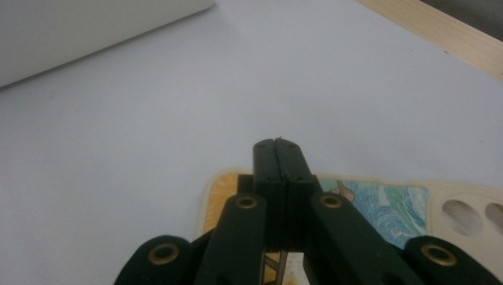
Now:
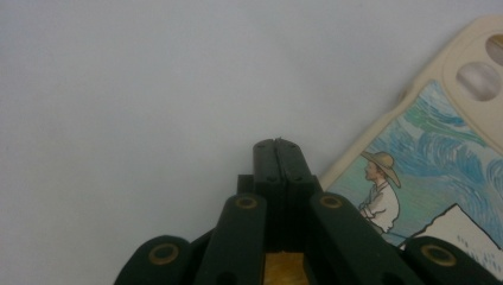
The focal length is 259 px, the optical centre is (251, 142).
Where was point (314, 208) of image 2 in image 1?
on the gripper
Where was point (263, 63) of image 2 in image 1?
out of view
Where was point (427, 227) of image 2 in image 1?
out of view
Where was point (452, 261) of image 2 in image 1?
on the gripper
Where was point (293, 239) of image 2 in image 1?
on the gripper
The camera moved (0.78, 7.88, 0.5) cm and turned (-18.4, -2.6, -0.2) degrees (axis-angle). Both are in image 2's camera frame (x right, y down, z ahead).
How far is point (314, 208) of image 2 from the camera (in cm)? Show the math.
Match in image 1: it moves with the camera, so can't triangulate
Depth ≈ 6.7 cm
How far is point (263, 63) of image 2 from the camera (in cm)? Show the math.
Match in image 1: out of view, so can't triangulate
Depth ≈ 12.9 cm
